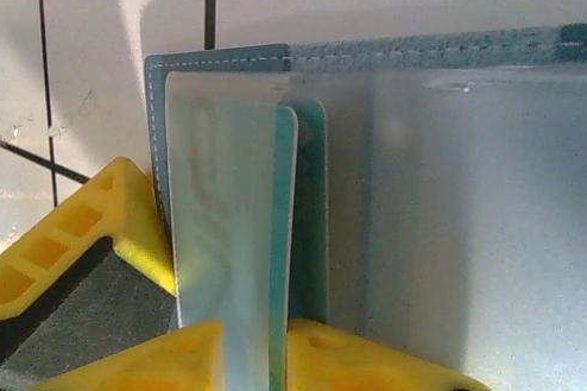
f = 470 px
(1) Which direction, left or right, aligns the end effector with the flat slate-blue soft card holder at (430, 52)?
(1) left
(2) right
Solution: 2
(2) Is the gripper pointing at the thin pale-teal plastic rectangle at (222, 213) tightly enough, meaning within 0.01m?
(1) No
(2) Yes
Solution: 1
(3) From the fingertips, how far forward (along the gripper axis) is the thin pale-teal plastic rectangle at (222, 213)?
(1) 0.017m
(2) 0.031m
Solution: 1
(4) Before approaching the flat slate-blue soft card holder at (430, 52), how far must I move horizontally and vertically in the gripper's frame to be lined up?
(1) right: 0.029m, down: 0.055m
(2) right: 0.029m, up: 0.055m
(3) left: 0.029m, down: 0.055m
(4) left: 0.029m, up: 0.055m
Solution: 2
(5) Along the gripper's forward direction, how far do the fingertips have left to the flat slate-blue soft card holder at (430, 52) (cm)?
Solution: 0.9cm
